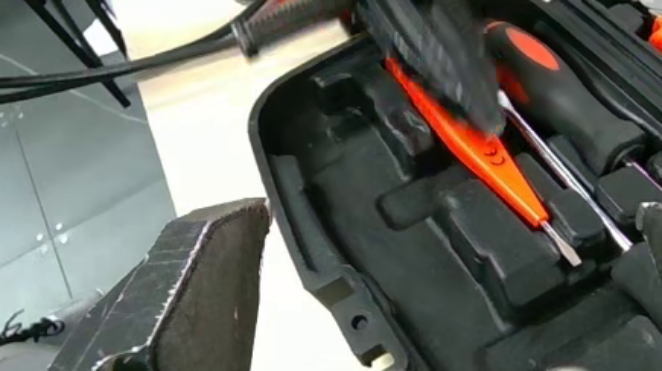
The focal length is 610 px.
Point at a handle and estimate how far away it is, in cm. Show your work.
Position in the image: (542, 85)
Edges: (536, 122), (577, 76)
Apparent size = √((577 - 536)² + (122 - 76)²) = 62 px
Real size ≈ 2.3 cm
Depth = focal length · real size / apparent size = 610 · 2.3 / 62 = 22.6 cm
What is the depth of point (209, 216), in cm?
8.0
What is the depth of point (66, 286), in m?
1.110
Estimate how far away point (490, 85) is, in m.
0.216
